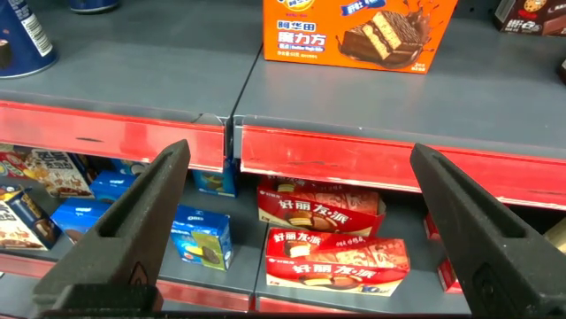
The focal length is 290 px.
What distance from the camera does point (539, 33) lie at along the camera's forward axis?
33.1 cm

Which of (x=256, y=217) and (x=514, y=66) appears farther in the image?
(x=256, y=217)

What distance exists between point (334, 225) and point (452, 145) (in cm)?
34.3

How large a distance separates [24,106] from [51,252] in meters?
0.421

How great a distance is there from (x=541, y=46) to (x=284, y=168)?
32.9cm

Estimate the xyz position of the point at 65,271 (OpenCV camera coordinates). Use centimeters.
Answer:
(-4.8, 2.5, 6.4)

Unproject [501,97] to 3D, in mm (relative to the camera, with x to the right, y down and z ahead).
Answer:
(188, -53, 241)

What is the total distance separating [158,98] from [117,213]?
0.174m

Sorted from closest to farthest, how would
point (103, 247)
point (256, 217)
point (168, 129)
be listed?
point (103, 247), point (168, 129), point (256, 217)

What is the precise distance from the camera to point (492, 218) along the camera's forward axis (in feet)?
0.270

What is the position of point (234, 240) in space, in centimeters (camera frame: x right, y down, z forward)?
(-8.9, 15.3, 55.1)

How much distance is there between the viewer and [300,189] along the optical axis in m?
0.513

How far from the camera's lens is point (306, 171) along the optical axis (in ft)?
0.709

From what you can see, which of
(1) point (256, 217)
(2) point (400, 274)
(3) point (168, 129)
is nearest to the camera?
(3) point (168, 129)

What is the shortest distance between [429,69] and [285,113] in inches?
6.30

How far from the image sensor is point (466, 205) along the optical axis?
85 mm

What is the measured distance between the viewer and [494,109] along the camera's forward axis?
0.229 m

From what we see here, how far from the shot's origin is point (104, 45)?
304mm

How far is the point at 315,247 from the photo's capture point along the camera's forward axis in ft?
1.438

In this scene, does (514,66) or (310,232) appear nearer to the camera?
(514,66)

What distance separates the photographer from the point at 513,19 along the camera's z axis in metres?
0.328

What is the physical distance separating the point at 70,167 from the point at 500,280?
0.665 m

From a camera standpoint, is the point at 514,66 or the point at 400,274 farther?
the point at 400,274
